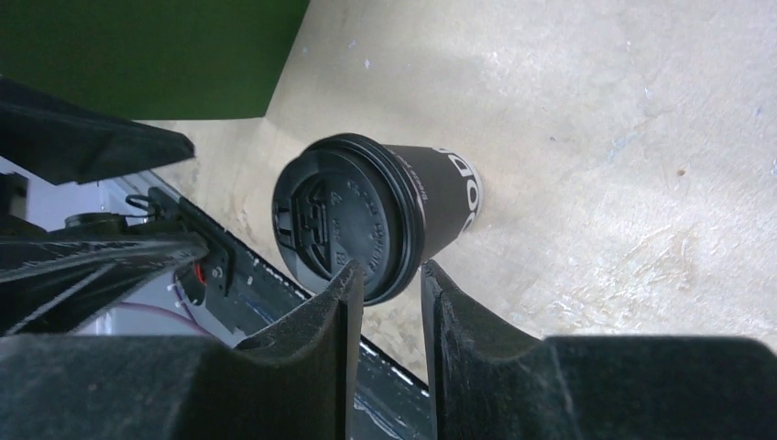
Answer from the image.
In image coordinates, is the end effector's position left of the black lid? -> no
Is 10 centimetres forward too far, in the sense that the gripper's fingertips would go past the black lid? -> yes
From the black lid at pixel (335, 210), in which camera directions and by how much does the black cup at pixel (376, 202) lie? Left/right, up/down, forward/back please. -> right 2.1 centimetres, then up 0.3 centimetres, then back 1.7 centimetres
